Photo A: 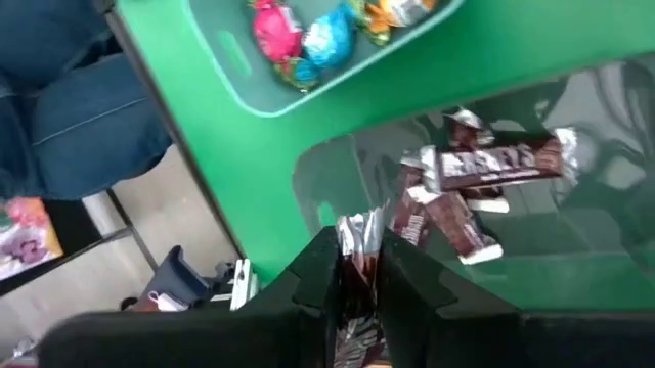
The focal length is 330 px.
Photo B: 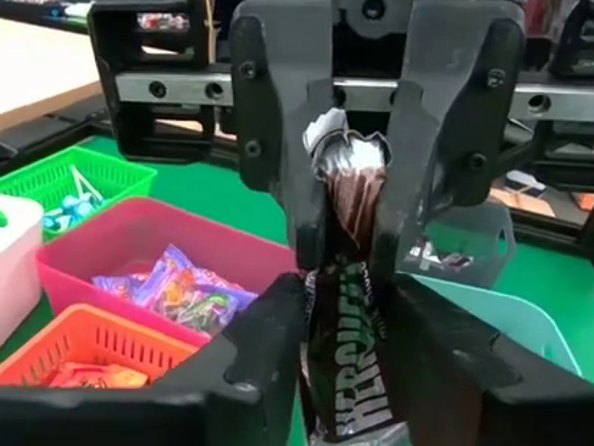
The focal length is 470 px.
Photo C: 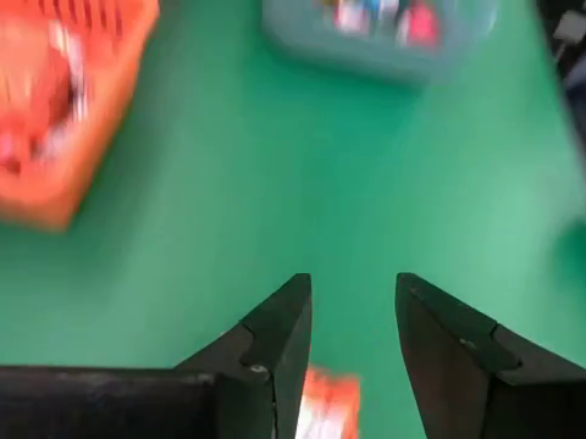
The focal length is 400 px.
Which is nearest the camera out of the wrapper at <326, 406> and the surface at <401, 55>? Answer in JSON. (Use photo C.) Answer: {"estimate": "wrapper at <326, 406>"}
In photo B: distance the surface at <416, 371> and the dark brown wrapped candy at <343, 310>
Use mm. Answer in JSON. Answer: {"estimate_mm": 21}
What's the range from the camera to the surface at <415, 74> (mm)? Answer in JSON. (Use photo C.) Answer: {"estimate_mm": 278}
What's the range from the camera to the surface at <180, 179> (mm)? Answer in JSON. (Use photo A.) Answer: {"estimate_mm": 1716}
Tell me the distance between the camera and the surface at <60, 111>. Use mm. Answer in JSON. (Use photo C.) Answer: {"estimate_mm": 163}
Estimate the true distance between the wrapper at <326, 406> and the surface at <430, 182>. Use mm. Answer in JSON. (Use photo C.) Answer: {"estimate_mm": 150}
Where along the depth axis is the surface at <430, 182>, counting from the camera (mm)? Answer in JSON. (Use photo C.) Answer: {"estimate_mm": 243}
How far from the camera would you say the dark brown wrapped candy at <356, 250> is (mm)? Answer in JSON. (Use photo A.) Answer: {"estimate_mm": 87}
